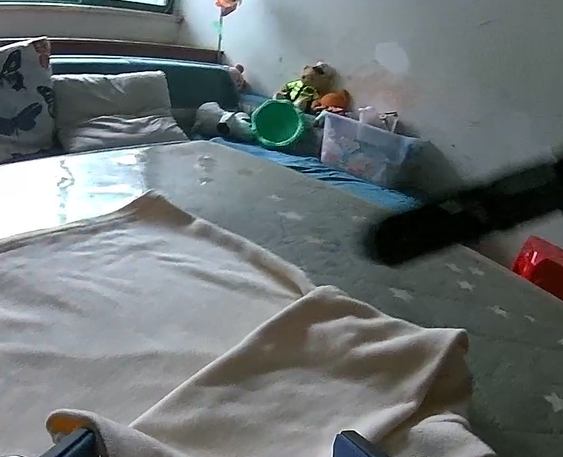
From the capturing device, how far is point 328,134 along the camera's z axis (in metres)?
2.17

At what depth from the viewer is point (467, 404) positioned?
24.9 centimetres

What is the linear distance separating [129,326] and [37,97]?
5.759ft

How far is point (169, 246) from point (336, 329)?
0.16 meters

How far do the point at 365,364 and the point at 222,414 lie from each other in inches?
3.67

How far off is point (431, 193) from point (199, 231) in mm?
1941

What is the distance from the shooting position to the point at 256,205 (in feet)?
1.73

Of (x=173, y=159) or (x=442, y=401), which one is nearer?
(x=442, y=401)

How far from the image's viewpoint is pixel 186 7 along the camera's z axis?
2.97 m

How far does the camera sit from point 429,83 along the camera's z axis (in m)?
2.10

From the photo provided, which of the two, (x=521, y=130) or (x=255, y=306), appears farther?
(x=521, y=130)

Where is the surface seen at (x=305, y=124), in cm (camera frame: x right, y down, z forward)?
(12.1, -50.4, 226.0)

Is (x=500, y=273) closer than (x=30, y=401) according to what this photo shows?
No

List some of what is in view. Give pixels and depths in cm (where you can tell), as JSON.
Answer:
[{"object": "green bowl", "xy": [278, 123], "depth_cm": 231.8}, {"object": "table", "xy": [533, 333], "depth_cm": 39.8}, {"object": "clear storage box", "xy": [368, 148]}, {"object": "cream garment", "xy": [100, 314], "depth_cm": 26.6}]

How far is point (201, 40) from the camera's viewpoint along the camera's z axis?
292.8 cm

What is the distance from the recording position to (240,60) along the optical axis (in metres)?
2.77

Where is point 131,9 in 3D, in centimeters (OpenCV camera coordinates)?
(-92.0, -150.3, 281.1)

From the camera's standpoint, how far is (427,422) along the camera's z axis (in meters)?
0.22
